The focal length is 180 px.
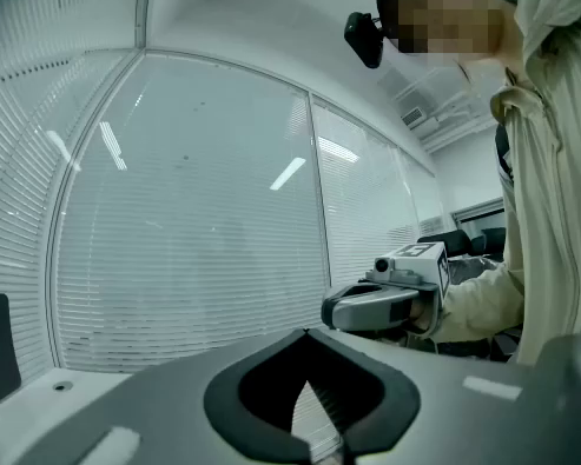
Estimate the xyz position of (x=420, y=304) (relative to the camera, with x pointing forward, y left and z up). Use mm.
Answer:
(159, -145, -80)

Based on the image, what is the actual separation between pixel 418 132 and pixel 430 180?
923 mm

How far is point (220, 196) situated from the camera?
27.97 inches

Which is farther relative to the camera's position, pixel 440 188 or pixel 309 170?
pixel 440 188

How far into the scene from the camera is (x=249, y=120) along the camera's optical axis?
2.770 ft

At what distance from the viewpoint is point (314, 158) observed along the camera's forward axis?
98.8cm

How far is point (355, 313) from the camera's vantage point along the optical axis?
14.2cm

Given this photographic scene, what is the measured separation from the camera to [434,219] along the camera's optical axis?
170.1 cm

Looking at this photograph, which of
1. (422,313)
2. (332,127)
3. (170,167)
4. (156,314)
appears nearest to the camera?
(422,313)

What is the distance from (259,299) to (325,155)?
88.3 centimetres

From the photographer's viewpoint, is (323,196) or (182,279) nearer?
(182,279)

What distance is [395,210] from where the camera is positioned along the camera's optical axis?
127.8 cm

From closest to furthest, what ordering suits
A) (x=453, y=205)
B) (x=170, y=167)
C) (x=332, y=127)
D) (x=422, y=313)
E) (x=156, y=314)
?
(x=422, y=313) → (x=156, y=314) → (x=170, y=167) → (x=332, y=127) → (x=453, y=205)

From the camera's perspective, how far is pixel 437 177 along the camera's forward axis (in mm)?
2180

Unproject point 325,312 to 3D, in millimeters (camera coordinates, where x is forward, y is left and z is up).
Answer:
(161, -34, -79)

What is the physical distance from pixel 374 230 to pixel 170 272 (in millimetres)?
1109

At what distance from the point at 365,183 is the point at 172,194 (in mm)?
1129

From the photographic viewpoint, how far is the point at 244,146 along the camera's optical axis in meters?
0.803

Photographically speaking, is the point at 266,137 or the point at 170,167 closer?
the point at 170,167

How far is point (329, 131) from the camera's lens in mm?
1113

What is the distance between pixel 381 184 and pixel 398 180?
354mm

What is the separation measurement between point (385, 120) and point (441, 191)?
1.425 meters

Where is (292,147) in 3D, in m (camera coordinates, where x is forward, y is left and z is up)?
(0.934, -0.006, 0.464)
